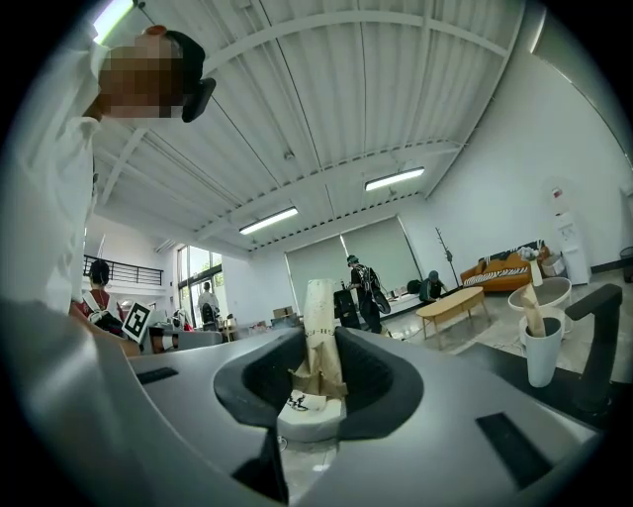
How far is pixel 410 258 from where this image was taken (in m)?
3.875

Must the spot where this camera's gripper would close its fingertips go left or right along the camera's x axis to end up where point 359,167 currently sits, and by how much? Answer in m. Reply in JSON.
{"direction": "right", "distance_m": 0.686}

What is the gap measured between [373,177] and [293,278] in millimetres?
3410

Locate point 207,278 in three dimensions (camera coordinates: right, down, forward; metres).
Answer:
(-4.618, 1.017, 5.322)

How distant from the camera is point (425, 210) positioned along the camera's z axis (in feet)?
12.423

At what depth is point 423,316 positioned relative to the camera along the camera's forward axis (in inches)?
63.44

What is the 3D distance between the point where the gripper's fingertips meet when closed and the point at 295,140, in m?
2.180

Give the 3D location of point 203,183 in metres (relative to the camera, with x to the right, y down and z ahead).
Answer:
(-1.714, -1.052, 1.774)

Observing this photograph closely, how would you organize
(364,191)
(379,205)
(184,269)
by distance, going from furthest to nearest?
(184,269), (379,205), (364,191)

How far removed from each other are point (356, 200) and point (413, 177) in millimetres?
1557

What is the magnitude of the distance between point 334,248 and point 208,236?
10.613 ft

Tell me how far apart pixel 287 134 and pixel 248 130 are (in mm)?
466

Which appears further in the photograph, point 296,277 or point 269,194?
point 296,277

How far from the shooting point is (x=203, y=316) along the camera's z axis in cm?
298.2

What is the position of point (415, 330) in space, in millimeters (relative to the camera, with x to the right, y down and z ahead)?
(1763, 1373, 2244)

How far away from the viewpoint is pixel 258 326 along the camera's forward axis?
3.736 m

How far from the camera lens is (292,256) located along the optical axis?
4541 millimetres

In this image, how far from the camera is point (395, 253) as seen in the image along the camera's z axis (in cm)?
399.4

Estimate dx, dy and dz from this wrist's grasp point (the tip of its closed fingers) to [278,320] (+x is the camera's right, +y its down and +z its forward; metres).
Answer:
(-0.981, 1.583, 3.342)

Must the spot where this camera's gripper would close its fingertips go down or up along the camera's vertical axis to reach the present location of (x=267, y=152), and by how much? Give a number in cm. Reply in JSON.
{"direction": "up", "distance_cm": 140.7}

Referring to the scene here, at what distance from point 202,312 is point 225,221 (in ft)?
7.791

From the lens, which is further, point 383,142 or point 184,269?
point 184,269

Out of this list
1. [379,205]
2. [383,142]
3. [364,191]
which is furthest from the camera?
[379,205]

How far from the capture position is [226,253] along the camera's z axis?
12.037ft

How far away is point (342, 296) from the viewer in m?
3.384

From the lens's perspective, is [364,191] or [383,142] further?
[364,191]

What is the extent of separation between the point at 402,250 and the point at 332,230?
6.885ft
